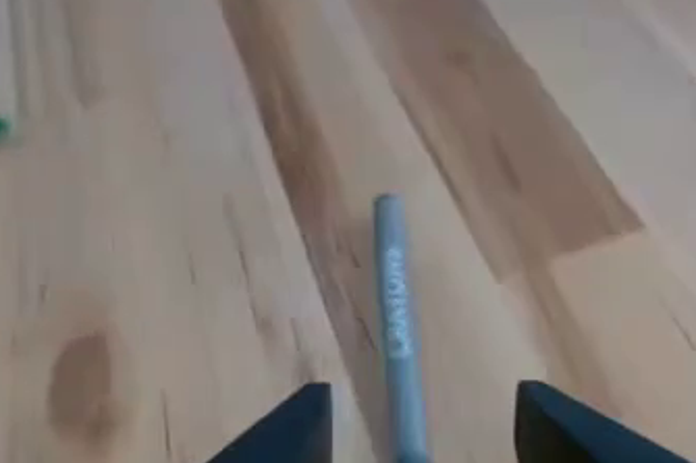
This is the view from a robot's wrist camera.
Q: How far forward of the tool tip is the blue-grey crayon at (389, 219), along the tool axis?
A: ~82 mm
